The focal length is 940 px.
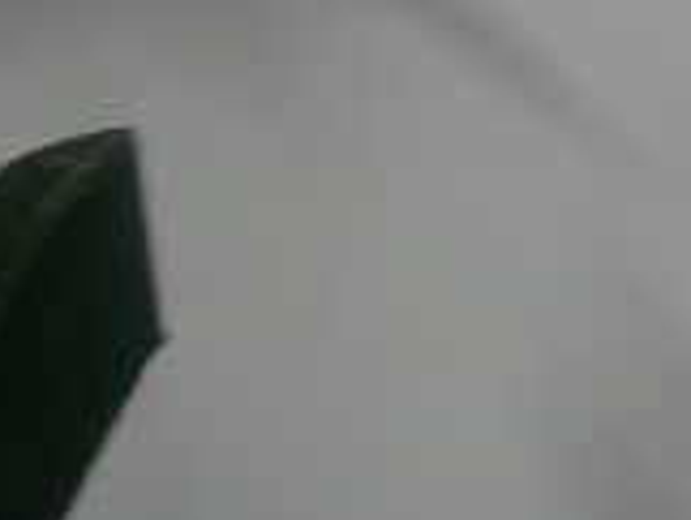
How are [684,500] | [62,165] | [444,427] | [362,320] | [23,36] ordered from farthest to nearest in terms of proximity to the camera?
[23,36] > [362,320] > [444,427] > [684,500] > [62,165]

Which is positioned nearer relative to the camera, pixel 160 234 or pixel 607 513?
pixel 607 513

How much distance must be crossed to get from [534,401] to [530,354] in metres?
0.012

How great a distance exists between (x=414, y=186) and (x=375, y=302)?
3.6 cm

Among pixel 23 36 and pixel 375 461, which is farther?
pixel 23 36

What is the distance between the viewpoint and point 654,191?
0.704 ft

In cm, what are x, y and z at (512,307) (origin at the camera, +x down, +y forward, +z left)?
(1.1, 20.9, -3.8)

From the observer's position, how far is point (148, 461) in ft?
0.713

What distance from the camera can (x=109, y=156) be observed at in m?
0.095

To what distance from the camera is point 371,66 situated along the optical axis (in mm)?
274

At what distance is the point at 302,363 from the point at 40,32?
0.612 ft

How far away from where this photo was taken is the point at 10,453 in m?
0.075

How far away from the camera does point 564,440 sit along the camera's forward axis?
0.611ft

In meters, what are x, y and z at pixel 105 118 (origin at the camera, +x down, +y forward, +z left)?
(-0.044, 0.300, 0.073)

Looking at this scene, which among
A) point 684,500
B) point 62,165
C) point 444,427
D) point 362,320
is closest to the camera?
point 62,165

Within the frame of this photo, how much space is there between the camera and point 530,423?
0.191 m

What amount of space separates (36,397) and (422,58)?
208mm

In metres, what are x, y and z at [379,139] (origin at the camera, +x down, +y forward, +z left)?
(-0.033, 0.254, -0.010)

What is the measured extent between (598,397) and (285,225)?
0.096 metres

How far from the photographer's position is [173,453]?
217 mm

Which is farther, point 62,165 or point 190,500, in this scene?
point 190,500

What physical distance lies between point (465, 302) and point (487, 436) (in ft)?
0.110

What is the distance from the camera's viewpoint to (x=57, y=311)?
0.083 m
